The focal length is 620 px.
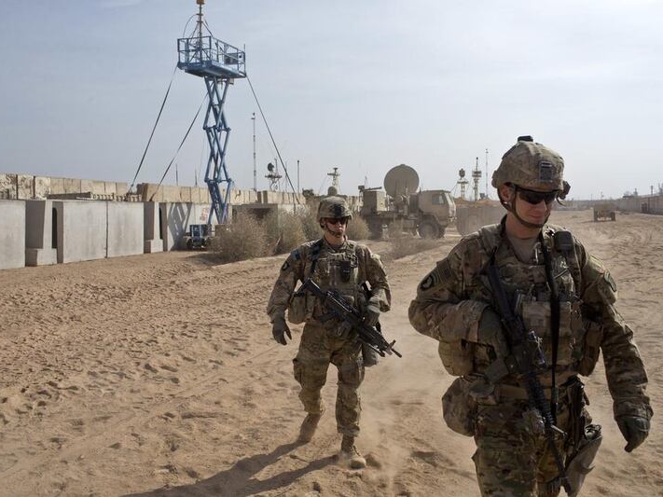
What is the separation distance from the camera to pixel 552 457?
250 cm

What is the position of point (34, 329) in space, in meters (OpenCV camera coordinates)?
(-4.08, 1.11, 8.46)

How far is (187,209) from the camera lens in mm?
20995

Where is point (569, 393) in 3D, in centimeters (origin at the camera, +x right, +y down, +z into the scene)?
(99, 60, 256)

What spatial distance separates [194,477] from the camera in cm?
401

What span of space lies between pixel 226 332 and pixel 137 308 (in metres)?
2.59

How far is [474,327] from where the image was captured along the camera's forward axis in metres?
2.40

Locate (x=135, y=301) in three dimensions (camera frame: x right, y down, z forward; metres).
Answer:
(-3.47, 0.94, 10.91)

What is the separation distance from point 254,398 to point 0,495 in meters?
2.28

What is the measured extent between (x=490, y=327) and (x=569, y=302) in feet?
1.19

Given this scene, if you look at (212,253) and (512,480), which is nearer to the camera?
(512,480)

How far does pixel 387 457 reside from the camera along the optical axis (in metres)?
4.34

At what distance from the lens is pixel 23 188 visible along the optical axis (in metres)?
17.1

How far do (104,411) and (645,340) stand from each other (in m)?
6.03

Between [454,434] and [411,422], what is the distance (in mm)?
405

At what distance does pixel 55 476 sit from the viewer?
403 cm

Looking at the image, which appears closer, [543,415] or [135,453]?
[543,415]

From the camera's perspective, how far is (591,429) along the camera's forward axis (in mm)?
2574

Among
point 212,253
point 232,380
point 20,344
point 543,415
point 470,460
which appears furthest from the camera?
point 212,253

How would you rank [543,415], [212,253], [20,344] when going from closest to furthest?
[543,415]
[20,344]
[212,253]

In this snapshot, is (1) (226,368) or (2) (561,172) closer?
(2) (561,172)

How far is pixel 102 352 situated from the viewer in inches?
281

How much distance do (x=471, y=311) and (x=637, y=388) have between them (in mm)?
763
